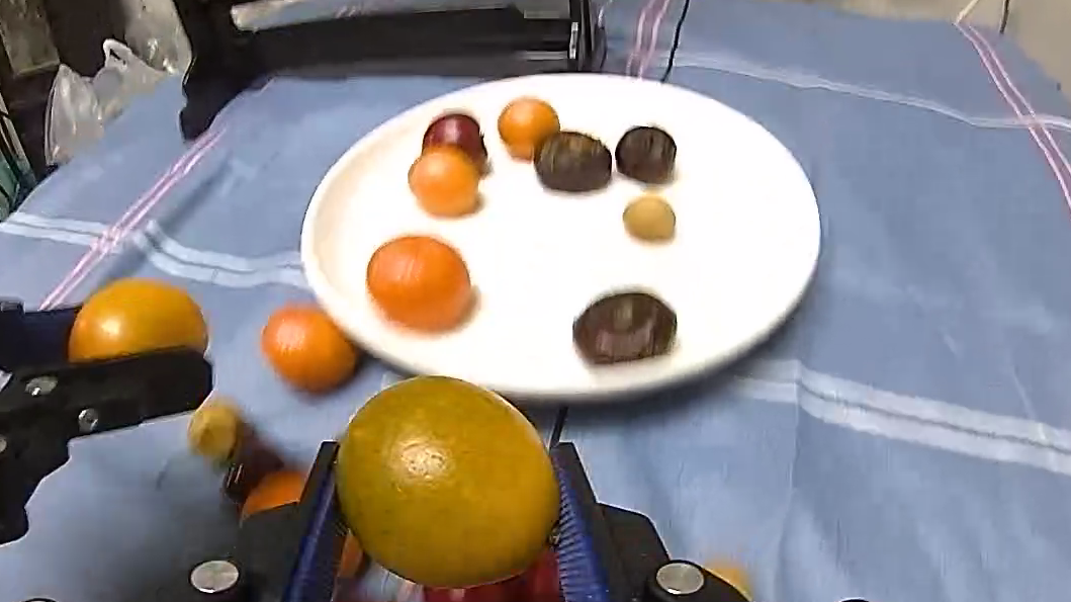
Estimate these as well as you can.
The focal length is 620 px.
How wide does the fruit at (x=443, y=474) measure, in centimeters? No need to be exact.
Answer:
Close to 4 cm.
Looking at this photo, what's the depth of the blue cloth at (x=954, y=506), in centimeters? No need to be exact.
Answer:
I'd estimate 17 cm.
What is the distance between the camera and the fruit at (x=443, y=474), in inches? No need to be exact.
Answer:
Somewhere near 4 in.
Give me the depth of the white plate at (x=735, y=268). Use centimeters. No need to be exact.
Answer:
It's about 27 cm away.
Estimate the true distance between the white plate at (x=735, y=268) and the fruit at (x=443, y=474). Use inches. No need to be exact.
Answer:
Around 9 in.
